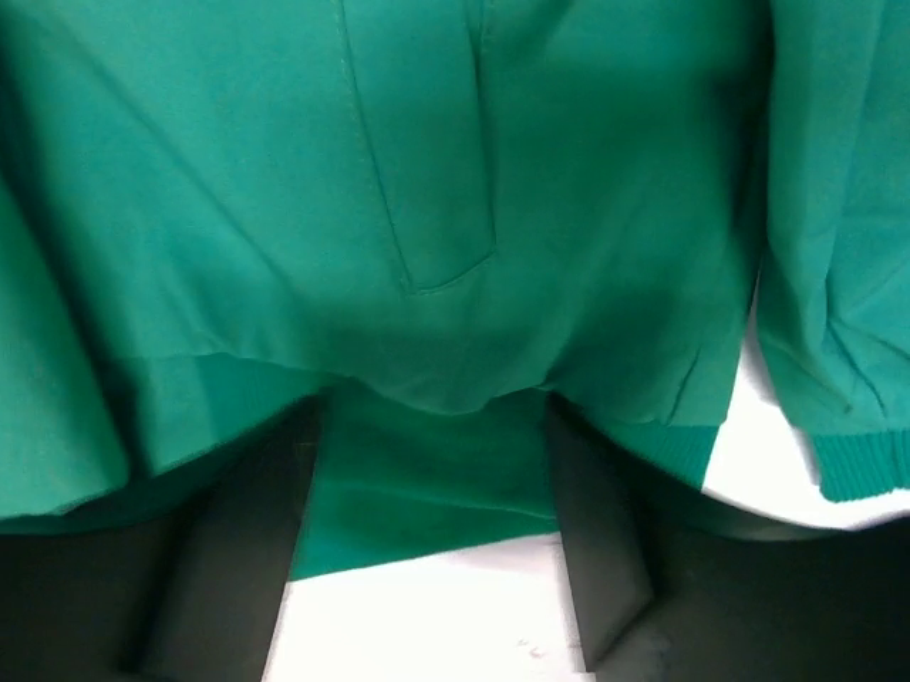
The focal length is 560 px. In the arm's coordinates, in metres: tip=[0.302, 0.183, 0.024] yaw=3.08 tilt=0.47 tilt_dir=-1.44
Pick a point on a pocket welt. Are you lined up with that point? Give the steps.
Pocket welt: at (428, 183)
Going straight down, the gripper lands at: (434, 402)
Gap right in the picture ≈ -0.002 m
Gap up in the picture ≈ 0.058 m
Picture right, in the arm's axes = (cos(yaw), sin(yaw)) = (cos(3.08), sin(3.08)) = (-0.998, 0.062)
Picture up, in the arm's axes = (-sin(yaw), cos(yaw)) = (-0.062, -0.998)
Move = gap right × picture right + gap up × picture up = -0.002 × (-0.998, 0.062) + 0.058 × (-0.062, -0.998) = (-0.002, -0.058) m
Goal = tip + move = (0.302, 0.183) + (-0.002, -0.058) = (0.300, 0.125) m
Length of the move = √((-0.002)² + (-0.058)²) = 0.058 m
Lined up (within 0.02 m)? 0.058 ≥ 0.02, so no
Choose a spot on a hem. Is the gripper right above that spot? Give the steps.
Hem: at (428, 490)
Going straight down, the gripper lands at: (434, 402)
Gap right in the picture ≈ -0.002 m
Gap up in the picture ≈ -0.029 m
Picture right, in the arm's axes = (cos(yaw), sin(yaw)) = (cos(3.08), sin(3.08)) = (-0.998, 0.062)
Picture up, in the arm's axes = (-sin(yaw), cos(yaw)) = (-0.062, -0.998)
Move = gap right × picture right + gap up × picture up = -0.002 × (-0.998, 0.062) + (-0.029) × (-0.062, -0.998) = (0.004, 0.029) m
Goal = tip + move = (0.302, 0.183) + (0.004, 0.029) = (0.306, 0.212) m
Length of the move = √(0.004² + 0.029²) = 0.029 m
Lined up (within 0.02 m)? 0.029 ≥ 0.02, so no
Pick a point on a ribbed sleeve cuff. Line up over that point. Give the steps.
Ribbed sleeve cuff: at (860, 478)
Going straight down, the gripper lands at: (434, 402)
Gap right in the picture ≈ 0.119 m
Gap up in the picture ≈ -0.019 m
Picture right, in the arm's axes = (cos(yaw), sin(yaw)) = (cos(3.08), sin(3.08)) = (-0.998, 0.062)
Picture up, in the arm's axes = (-sin(yaw), cos(yaw)) = (-0.062, -0.998)
Move = gap right × picture right + gap up × picture up = 0.119 × (-0.998, 0.062) + (-0.019) × (-0.062, -0.998) = (-0.118, 0.026) m
Goal = tip + move = (0.302, 0.183) + (-0.118, 0.026) = (0.184, 0.209) m
Length of the move = √((-0.118)² + 0.026²) = 0.121 m
Lined up to begin with (within 0.02 m)? 0.121 ≥ 0.02, so no
